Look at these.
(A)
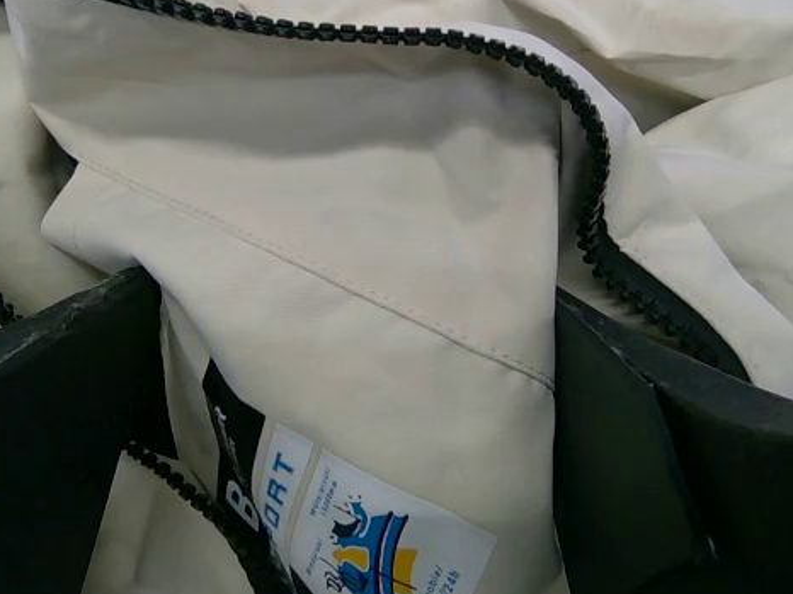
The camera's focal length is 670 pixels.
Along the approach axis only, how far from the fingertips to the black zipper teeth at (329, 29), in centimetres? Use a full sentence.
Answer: The approach depth from the fingertips to the black zipper teeth at (329, 29) is about 2.7 centimeters.
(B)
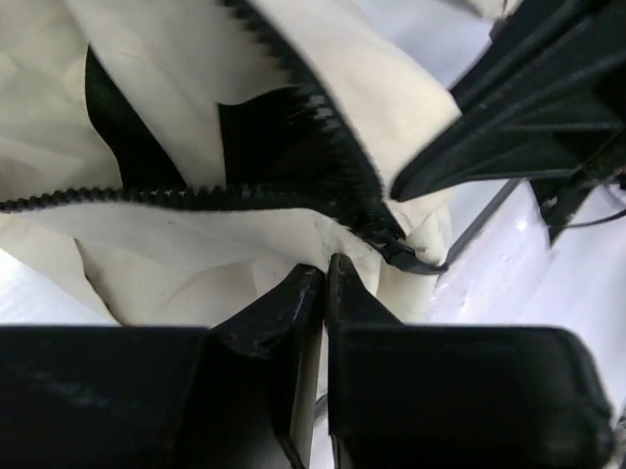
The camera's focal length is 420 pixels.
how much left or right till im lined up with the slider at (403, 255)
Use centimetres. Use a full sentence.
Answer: Centering the tool tip on the slider at (403, 255) calls for a sideways translation of 2.9 centimeters right.
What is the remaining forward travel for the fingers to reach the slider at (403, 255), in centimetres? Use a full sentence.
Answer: Only counting the approach direction, the slider at (403, 255) is forward of the fingertip plane by 1.1 centimeters.
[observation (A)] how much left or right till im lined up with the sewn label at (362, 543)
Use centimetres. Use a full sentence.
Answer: I need to move sideways to line up with the sewn label at (362, 543), and the move is 0.7 centimeters right.
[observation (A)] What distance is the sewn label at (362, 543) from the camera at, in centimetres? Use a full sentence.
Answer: Relative to the camera, the sewn label at (362, 543) sits at a depth of 11.1 centimeters.
